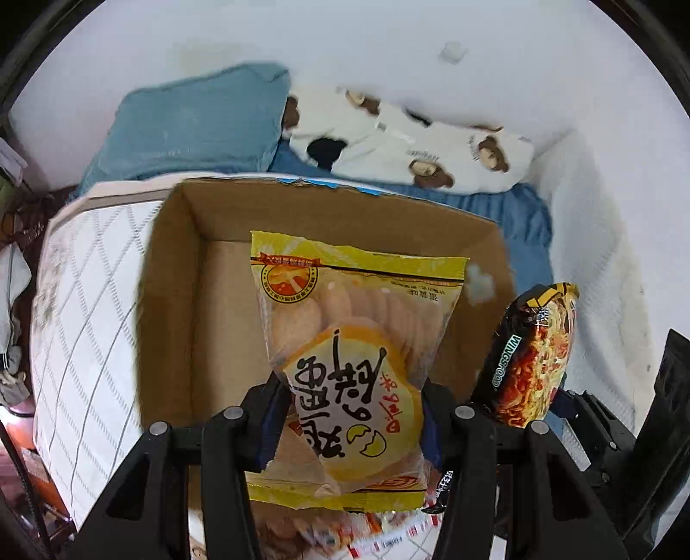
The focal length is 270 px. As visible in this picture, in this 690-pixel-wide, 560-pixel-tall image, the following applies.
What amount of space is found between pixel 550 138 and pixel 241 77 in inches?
50.51

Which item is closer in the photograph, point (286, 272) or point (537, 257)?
point (286, 272)

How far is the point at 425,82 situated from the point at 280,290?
1.006 m

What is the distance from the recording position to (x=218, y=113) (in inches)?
25.12

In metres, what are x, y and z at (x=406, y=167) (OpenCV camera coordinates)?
(0.195, -0.397, 0.793)

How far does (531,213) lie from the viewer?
89.9 centimetres

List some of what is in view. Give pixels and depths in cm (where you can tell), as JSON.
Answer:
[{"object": "white quilted table", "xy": [86, 301]}, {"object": "bear-print pillow", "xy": [431, 146], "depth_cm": 80.4}, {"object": "open cardboard box", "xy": [172, 301]}, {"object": "blue pillow", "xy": [194, 125], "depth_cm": 62.5}]

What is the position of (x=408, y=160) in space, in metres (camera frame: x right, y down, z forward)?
(0.204, -0.428, 0.796)

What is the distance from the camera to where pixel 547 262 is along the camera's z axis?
88.0 centimetres

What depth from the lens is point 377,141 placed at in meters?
0.774

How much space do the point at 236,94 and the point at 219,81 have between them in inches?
4.23

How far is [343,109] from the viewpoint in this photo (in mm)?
744

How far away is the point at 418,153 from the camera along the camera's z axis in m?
0.802

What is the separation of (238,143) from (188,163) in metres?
0.168

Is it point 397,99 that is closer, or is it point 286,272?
point 286,272

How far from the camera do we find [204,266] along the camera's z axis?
0.248 m

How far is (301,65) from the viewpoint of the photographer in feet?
2.180

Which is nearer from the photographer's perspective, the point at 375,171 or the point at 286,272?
the point at 286,272
